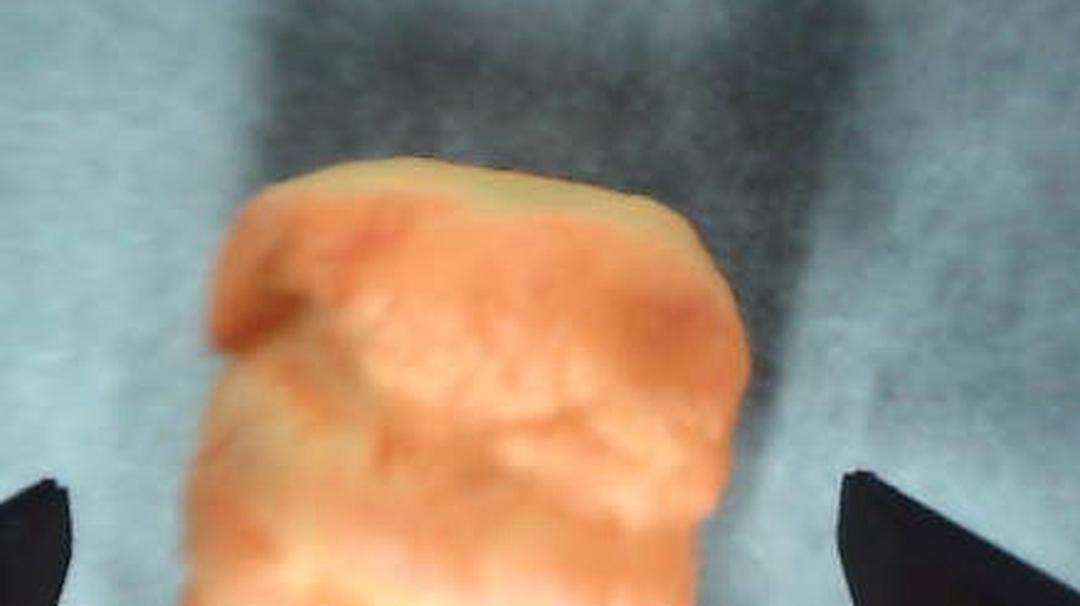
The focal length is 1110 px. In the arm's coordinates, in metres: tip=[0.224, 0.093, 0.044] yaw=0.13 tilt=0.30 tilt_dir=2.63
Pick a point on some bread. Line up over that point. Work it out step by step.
Bread: pixel (459, 498)
Spot straight below the gripper: (462, 512)
Error right in the picture: about 0.003 m
Error up in the picture: about 0.010 m
Picture right, in the arm's axes = (cos(yaw), sin(yaw)) = (cos(0.13), sin(0.13)) = (0.992, 0.130)
Picture up, in the arm's axes = (-sin(yaw), cos(yaw)) = (-0.130, 0.992)
Move = error right * picture right + error up * picture up = 0.003 * (0.992, 0.130) + 0.010 * (-0.130, 0.992) = (0.002, 0.010) m
Target = tip + move = (0.224, 0.093) + (0.002, 0.010) = (0.226, 0.103) m
Distance to move = sqrt(0.002^2 + 0.010^2) = 0.010 m
Lined up to begin with (within 0.02 m)? 0.010 < 0.02, so yes
